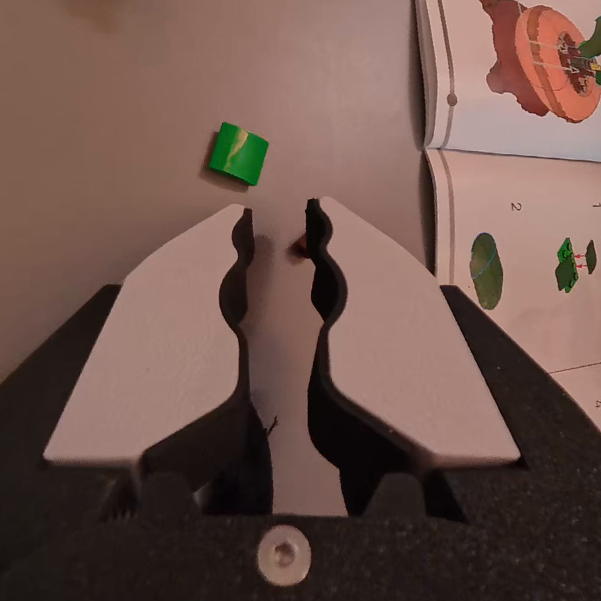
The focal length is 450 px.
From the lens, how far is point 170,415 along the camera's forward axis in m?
0.070

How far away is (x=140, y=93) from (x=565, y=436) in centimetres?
13.9

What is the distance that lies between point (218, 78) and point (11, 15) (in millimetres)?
62

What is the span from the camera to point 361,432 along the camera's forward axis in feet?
0.232

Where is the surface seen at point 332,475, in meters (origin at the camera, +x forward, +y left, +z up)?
(0.168, -0.011, -0.060)

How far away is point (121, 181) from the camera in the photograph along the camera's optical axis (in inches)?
5.26

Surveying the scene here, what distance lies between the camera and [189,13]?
13.9 centimetres

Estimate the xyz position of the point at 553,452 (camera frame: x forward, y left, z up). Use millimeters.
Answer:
(68, -36, -21)

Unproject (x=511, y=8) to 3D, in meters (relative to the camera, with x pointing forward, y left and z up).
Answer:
(0.192, -0.096, 0.133)

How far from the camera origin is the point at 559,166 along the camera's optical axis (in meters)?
0.208

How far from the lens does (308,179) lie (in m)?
0.159

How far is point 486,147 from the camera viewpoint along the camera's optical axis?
0.189 m

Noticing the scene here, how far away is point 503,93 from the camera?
184 mm

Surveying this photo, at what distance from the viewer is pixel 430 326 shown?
8.6 cm

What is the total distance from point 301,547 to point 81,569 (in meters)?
0.024
